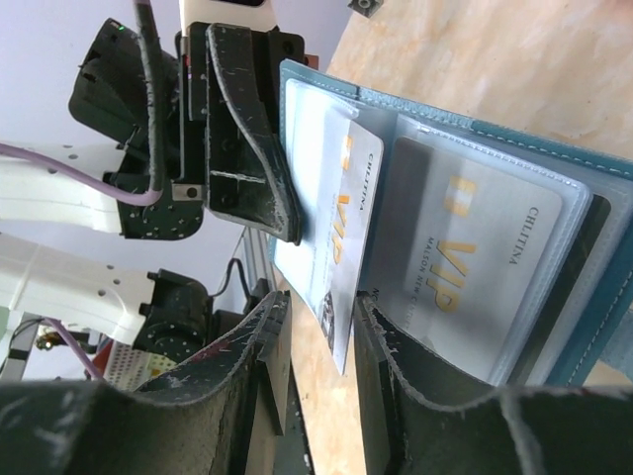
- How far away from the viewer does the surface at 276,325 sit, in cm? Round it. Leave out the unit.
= 11
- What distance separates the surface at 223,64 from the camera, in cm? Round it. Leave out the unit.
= 22
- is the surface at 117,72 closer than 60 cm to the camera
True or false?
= true
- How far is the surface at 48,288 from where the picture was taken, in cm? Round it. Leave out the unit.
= 40
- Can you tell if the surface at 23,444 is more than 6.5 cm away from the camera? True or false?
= false
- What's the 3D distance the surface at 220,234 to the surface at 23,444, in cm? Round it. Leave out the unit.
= 78
